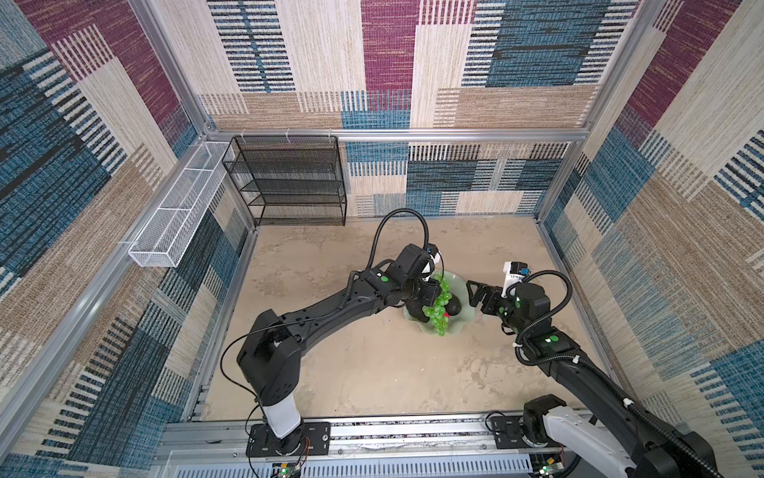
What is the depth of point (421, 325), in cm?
88.4
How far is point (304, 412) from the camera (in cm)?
79.4
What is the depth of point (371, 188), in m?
1.165
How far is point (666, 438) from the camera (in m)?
0.419
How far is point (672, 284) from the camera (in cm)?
70.0
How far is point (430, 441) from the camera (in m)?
0.746
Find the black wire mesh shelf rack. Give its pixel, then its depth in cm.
(283, 180), 112.3 cm
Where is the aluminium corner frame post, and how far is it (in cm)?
(561, 185), 112.4 cm
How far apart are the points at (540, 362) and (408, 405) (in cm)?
38.0
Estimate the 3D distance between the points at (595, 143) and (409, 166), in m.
0.593
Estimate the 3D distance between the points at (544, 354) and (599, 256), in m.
0.546
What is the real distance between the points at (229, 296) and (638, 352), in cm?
126.1
